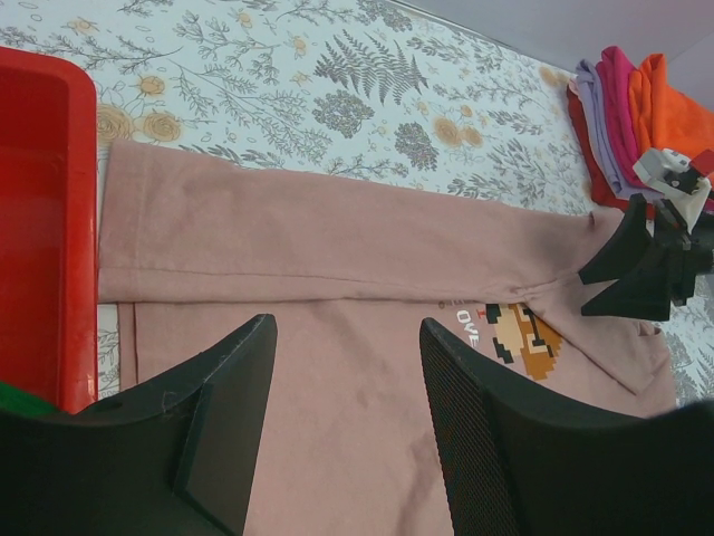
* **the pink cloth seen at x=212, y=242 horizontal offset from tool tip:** Left by 10.3 cm.
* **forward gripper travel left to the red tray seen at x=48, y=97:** 15.5 cm.
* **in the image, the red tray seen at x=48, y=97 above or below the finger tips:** Above.
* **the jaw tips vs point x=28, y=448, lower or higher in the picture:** Higher.
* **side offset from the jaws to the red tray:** Left by 17.4 cm.
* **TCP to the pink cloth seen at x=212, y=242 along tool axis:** 14.8 cm.
